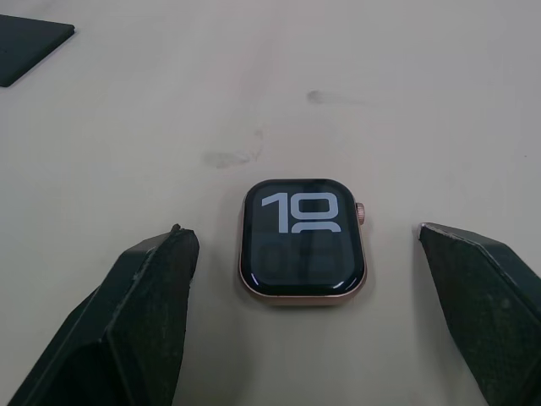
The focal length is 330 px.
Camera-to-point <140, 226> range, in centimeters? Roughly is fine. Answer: 11
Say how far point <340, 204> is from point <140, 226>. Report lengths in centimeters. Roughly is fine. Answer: 7
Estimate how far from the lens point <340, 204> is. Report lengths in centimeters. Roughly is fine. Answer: 10
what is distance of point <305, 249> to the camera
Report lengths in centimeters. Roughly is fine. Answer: 9
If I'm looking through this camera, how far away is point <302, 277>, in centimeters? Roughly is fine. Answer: 9
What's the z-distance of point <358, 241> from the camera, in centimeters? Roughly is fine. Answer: 10
